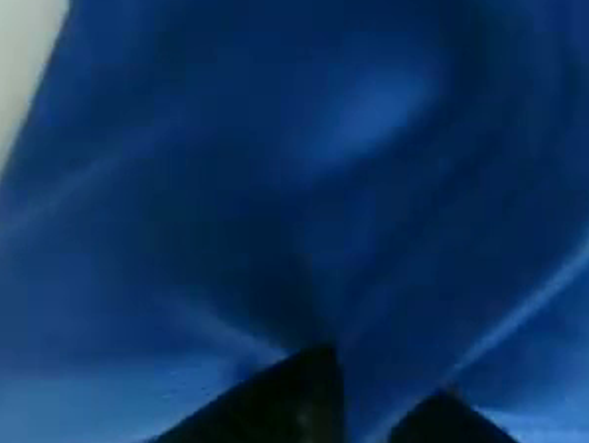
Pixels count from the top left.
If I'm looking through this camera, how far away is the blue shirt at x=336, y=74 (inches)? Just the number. 5
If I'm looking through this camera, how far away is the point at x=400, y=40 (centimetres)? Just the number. 13
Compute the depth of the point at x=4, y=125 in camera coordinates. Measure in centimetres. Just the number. 15
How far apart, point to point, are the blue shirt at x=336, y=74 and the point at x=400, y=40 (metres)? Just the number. 0.01
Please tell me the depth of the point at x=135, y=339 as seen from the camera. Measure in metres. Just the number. 0.15
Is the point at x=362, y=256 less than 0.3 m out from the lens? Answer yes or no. Yes
